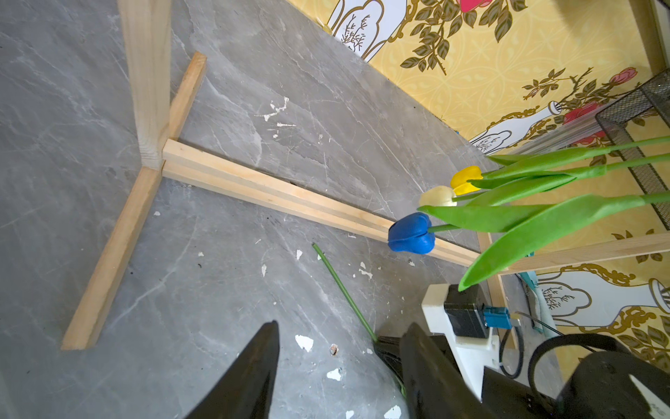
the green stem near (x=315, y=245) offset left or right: 2.6 cm to the left
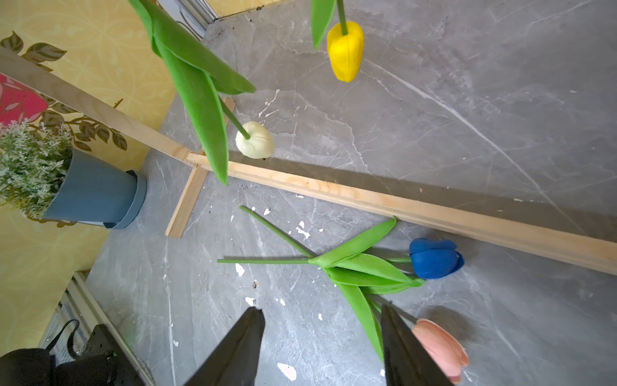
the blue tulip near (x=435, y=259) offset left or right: 10.3 cm to the right
